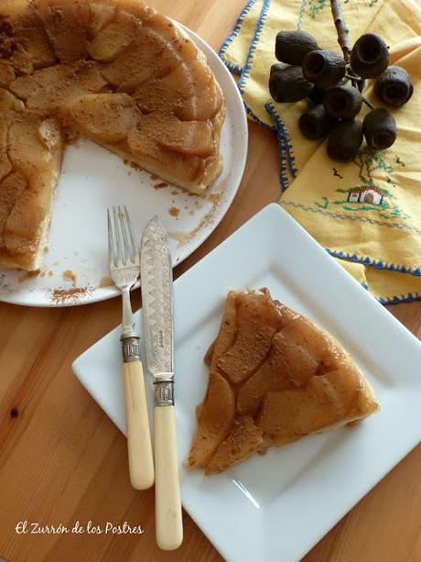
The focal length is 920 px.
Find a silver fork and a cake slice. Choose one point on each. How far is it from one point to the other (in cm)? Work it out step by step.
Silver fork: pixel (132, 348), depth ≈ 56.4 cm
Cake slice: pixel (272, 382), depth ≈ 55.3 cm
Difference across the image ≈ 8.8 cm
Depth difference = 56.4 − 55.3 = 1.1 cm
Straight-line distance = √(difference across the image² + depth difference²) = √(8.8² + 1.1²) = 8.9 cm
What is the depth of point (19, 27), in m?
0.63
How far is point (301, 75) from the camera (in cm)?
61.7
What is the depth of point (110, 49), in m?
0.63
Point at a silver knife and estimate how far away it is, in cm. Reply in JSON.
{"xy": [162, 379], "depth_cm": 56.0}
